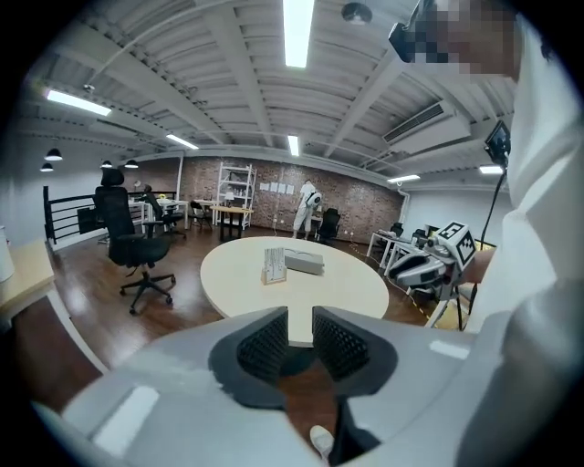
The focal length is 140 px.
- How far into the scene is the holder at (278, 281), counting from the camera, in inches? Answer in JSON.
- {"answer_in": 21.2}
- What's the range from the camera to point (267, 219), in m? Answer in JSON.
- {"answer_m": 4.551}
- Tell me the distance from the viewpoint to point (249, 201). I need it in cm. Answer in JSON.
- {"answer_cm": 427.4}
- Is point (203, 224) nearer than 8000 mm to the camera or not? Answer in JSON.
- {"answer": true}
